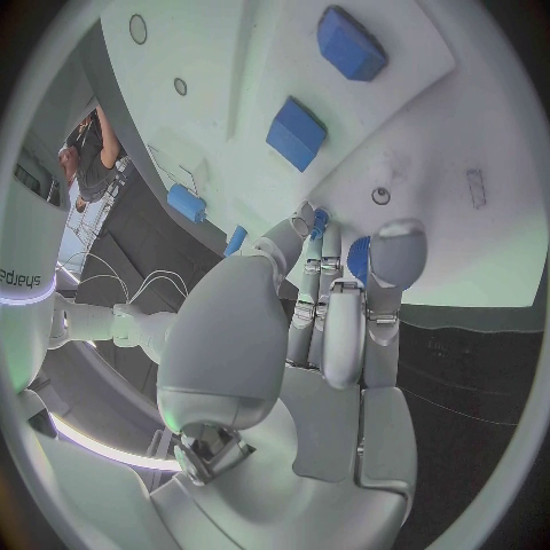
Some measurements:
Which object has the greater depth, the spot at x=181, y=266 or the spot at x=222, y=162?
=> The spot at x=181, y=266.
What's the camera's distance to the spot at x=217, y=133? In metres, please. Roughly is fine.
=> About 0.09 m.
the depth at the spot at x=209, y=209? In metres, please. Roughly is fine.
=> About 0.24 m.
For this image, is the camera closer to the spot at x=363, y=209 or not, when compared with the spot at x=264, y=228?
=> Yes.
